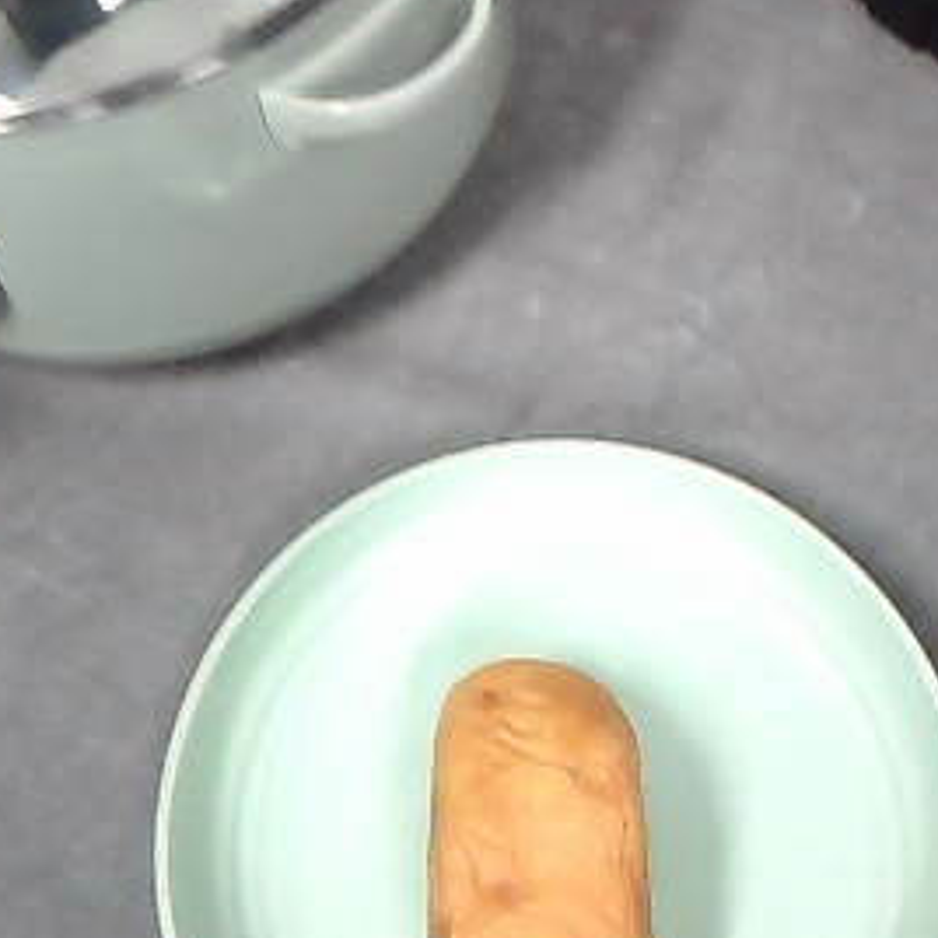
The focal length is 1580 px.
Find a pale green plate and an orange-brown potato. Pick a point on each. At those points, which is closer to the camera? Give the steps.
Pale green plate: at (813, 824), depth ≈ 39.7 cm
Orange-brown potato: at (540, 918), depth ≈ 35.7 cm
Compare the depths: 35.7 < 39.7
Answer: orange-brown potato
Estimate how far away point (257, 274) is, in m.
0.463
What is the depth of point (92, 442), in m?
0.506
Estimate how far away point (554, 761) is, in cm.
37.2
